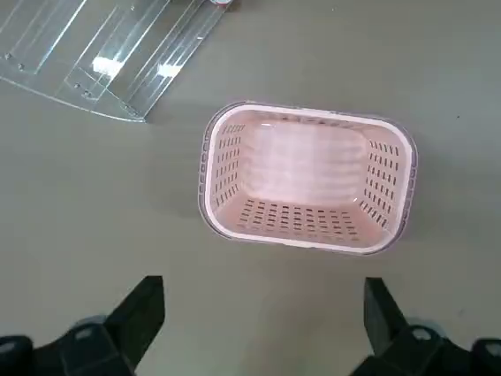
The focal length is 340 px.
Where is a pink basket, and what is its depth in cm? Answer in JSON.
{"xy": [293, 177], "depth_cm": 65.3}
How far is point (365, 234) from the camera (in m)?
0.54
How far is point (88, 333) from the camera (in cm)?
9.6
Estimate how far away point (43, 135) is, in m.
0.65
